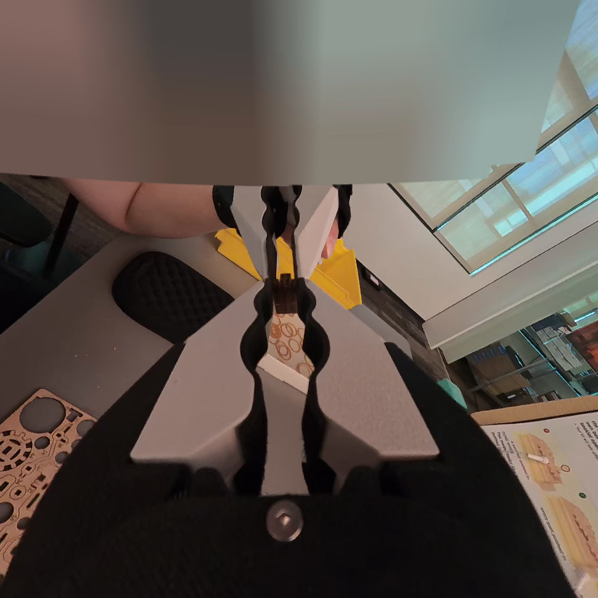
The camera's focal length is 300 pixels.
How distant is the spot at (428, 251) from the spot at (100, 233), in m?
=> 2.937 m
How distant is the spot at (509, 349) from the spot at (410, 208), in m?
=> 1.932 m
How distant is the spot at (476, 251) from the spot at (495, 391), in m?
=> 1.579 m
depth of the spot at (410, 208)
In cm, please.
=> 299.0 cm
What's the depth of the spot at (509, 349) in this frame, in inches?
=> 133.8 in
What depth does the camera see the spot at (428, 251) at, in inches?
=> 127.0 in
